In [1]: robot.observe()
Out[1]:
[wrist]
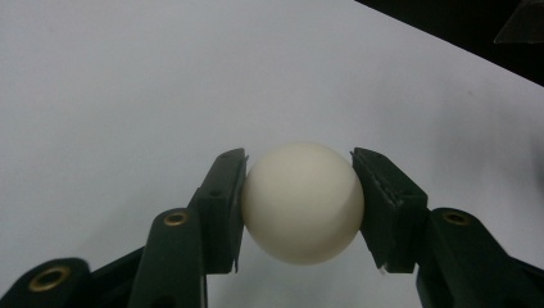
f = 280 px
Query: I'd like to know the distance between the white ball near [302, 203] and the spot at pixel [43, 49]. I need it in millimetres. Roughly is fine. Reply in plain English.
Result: Close to 230 mm.
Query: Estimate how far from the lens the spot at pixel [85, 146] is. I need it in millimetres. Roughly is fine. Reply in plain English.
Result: 160 mm, roughly.
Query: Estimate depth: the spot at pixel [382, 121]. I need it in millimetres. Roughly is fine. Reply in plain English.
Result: About 224 mm.
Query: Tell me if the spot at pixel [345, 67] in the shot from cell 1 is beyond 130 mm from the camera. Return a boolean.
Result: true
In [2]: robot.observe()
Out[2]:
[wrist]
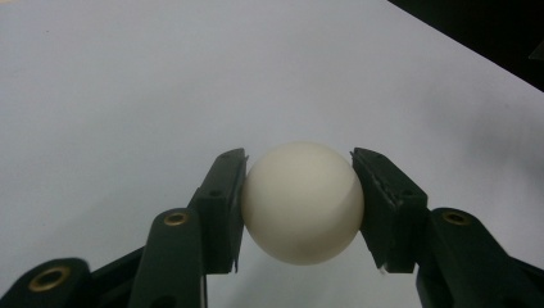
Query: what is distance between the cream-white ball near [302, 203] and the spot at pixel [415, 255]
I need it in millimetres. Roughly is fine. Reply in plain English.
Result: Somewhere around 33 mm.
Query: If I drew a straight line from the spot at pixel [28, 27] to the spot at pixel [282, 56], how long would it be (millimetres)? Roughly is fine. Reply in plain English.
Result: Roughly 216 mm.
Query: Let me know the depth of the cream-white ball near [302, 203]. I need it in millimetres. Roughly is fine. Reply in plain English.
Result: Estimated at 68 mm.
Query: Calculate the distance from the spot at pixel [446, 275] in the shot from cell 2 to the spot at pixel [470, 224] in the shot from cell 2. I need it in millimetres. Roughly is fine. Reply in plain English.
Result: Around 17 mm, point to point.
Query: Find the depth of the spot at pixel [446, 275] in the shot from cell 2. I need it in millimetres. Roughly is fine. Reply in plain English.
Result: Around 56 mm.
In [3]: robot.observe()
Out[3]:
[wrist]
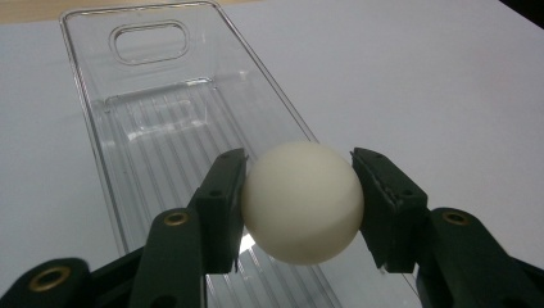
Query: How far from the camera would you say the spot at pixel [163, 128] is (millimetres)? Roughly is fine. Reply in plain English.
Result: The depth is 223 mm.
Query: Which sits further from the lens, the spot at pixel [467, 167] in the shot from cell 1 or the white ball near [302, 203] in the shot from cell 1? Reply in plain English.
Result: The spot at pixel [467, 167] in the shot from cell 1, I'd say.
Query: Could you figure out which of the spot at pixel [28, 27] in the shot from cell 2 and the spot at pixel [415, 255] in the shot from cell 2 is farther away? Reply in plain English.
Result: The spot at pixel [28, 27] in the shot from cell 2 is deeper.
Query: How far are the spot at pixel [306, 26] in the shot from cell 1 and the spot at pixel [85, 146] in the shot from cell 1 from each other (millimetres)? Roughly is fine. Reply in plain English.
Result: Roughly 229 mm in a straight line.
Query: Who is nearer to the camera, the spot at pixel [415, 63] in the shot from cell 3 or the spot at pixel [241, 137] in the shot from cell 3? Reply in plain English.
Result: The spot at pixel [241, 137] in the shot from cell 3 is nearer.
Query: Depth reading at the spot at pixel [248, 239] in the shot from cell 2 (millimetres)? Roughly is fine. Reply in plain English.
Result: The depth is 171 mm.
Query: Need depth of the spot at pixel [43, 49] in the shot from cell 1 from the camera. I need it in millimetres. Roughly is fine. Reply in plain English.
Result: About 196 mm.
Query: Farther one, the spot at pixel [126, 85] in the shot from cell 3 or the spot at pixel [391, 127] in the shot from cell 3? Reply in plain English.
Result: The spot at pixel [391, 127] in the shot from cell 3, by depth.
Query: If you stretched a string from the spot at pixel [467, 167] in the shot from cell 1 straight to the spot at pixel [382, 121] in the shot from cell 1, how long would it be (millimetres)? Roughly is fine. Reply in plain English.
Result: roughly 72 mm
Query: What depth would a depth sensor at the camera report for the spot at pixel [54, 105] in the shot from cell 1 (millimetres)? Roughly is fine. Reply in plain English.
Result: 172 mm.
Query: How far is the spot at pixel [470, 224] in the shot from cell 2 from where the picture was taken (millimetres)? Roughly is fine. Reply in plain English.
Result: That's 65 mm.
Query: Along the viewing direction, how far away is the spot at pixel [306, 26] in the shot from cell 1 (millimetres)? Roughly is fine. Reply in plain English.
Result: 286 mm.
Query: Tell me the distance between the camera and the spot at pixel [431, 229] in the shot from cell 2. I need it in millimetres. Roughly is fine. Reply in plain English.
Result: It's roughly 65 mm from the lens.
